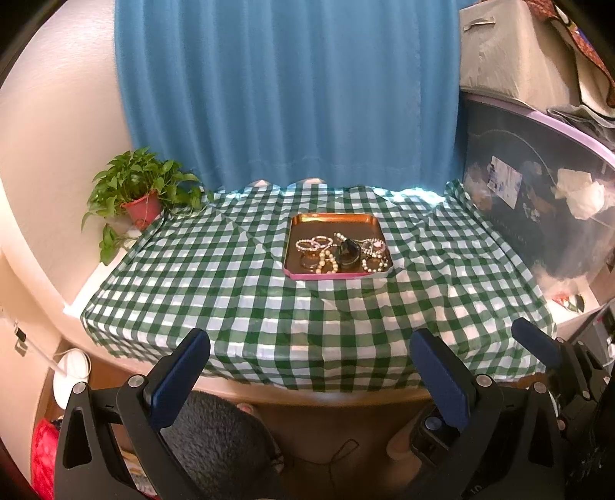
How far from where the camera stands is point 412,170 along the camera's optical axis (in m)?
0.72

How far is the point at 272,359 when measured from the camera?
1.240 ft

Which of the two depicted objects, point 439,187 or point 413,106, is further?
point 439,187

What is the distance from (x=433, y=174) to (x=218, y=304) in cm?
79.2

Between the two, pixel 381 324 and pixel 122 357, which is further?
pixel 122 357

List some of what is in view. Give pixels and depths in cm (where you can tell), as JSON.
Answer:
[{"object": "blue curtain", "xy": [288, 96], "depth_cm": 63.2}, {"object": "pearl strand", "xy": [327, 265]}, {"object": "dark storage bin", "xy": [538, 200]}, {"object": "orange tray", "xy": [330, 218], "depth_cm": 68.2}, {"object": "potted plant", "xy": [140, 200], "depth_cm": 61.3}]

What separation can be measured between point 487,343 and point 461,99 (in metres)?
0.77

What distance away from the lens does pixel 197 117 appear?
644 millimetres

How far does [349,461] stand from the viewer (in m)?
0.56

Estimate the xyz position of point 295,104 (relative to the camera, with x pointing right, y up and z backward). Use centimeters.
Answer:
(-4.3, 51.5, -65.9)

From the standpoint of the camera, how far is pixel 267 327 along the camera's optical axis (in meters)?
0.42

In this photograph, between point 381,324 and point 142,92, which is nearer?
point 381,324

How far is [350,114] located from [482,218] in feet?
1.77

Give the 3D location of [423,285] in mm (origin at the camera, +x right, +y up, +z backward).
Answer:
(249, -56, -470)

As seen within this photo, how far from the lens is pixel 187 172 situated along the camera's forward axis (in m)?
0.77

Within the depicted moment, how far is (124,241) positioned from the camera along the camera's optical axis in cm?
65.3

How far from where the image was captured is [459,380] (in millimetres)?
77

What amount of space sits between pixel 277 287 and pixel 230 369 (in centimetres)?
20.1
